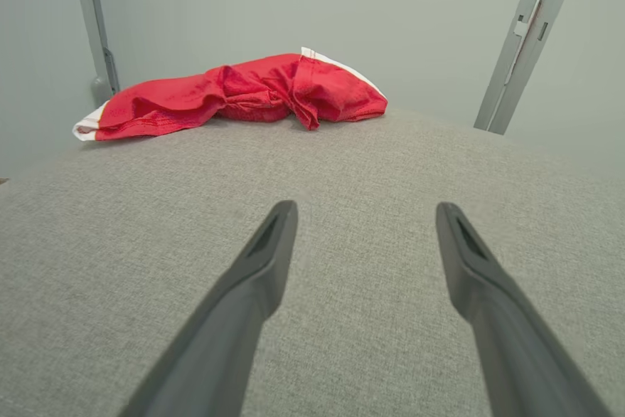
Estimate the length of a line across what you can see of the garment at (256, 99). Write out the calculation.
Physical size ≈ 31.3 cm
Endpoints: (76, 136), (364, 77)
Size in the image = √((364 − 76)² + (136 − 77)²) = 294 px
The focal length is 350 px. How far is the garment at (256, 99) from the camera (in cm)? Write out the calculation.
Depth = focal length × physical size ÷ size in the image = 350 × 31.3 ÷ 294 = 37.3 cm
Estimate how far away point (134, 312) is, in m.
0.198
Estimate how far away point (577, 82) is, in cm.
72.9
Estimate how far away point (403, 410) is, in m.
0.181
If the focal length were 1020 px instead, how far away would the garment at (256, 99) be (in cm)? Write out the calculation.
Depth = focal length × physical size ÷ size in the image = 1020 × 31.3 ÷ 294 = 108.6 cm
